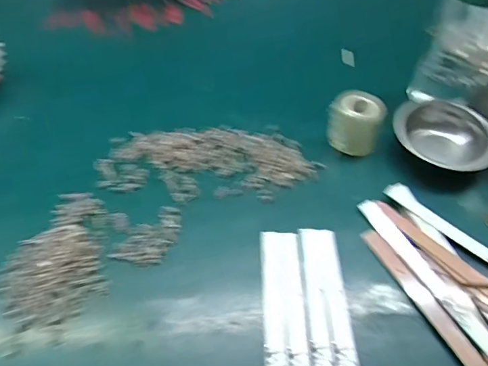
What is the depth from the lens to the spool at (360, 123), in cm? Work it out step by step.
Edges: (356, 90), (356, 157)
Physical span across the view ≈ 9.1 cm
Apparent span = 157 - 90 = 67 px
Focal length ≈ 420 px
Depth = focal length · physical span / apparent span = 420 · 9.1 / 67 = 57.0 cm
